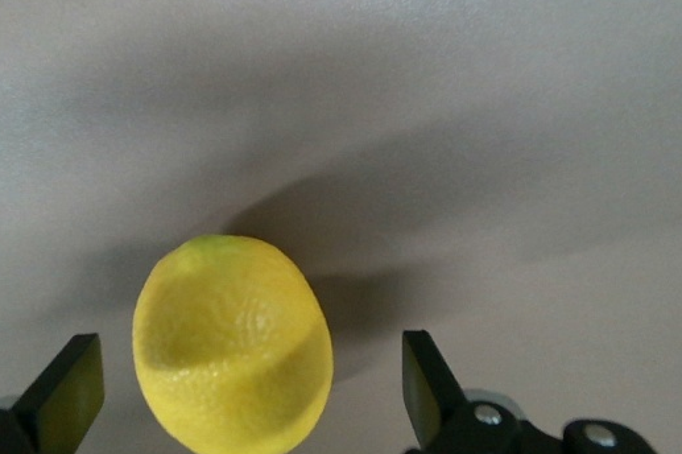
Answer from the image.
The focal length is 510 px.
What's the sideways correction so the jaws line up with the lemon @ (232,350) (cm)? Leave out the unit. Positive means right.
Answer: -0.5
